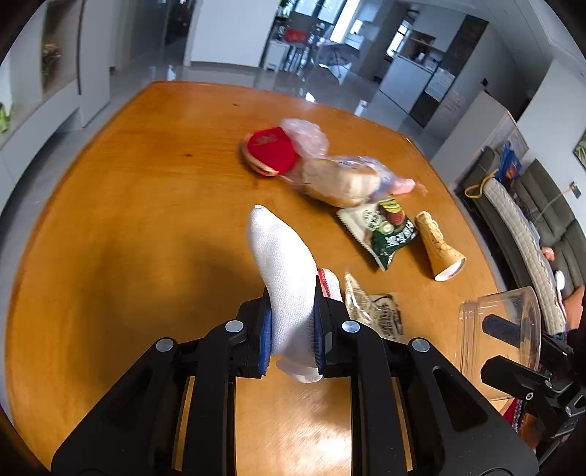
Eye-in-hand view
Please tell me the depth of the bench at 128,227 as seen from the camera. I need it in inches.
About 6.8 inches.
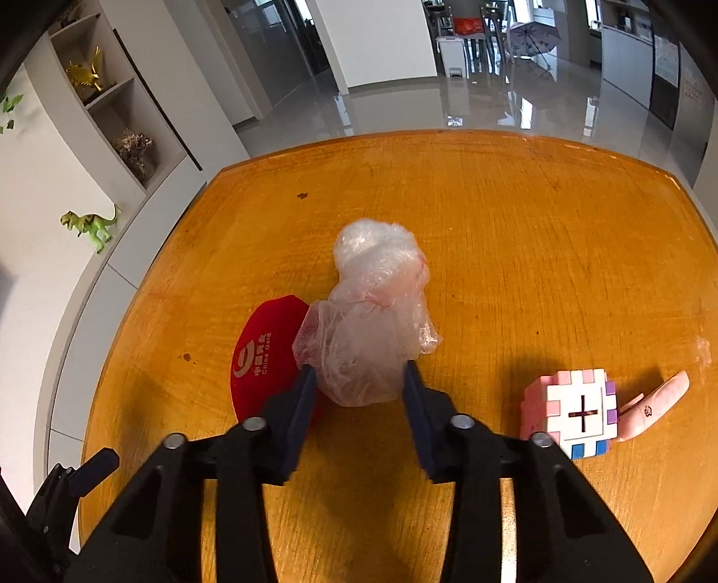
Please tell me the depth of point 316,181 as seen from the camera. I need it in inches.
About 10.4 inches.
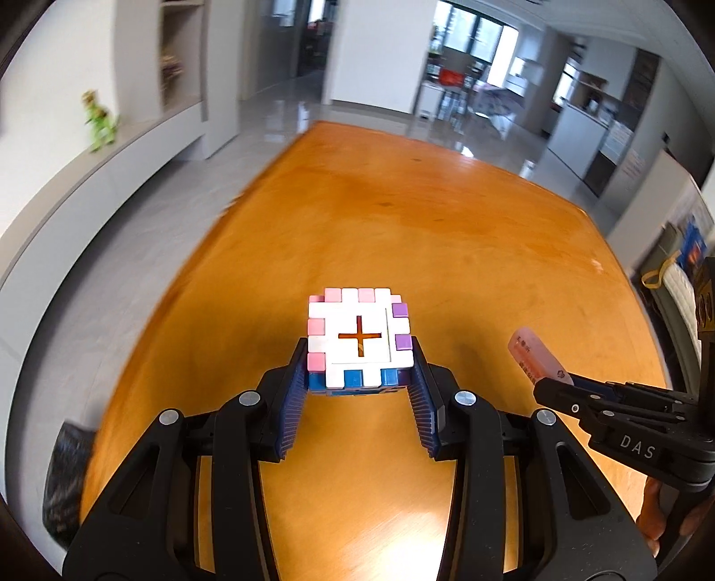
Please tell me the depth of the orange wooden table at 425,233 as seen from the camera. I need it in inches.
About 12.5 inches.
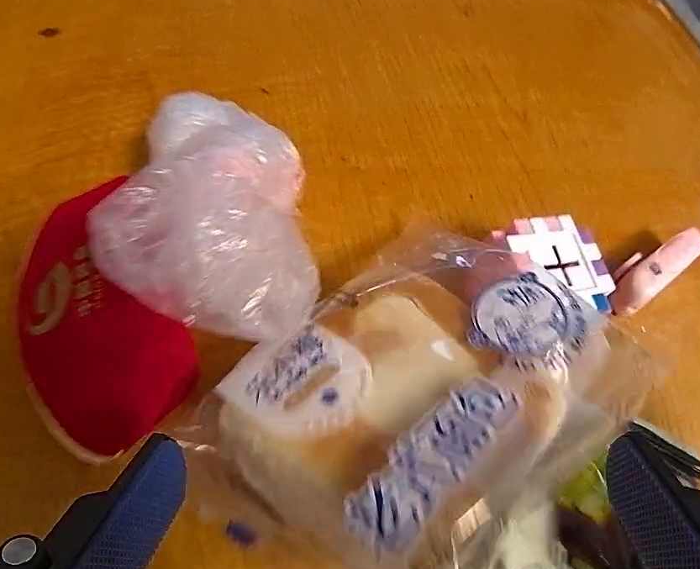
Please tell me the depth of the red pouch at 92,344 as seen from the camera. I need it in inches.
About 5.3 inches.
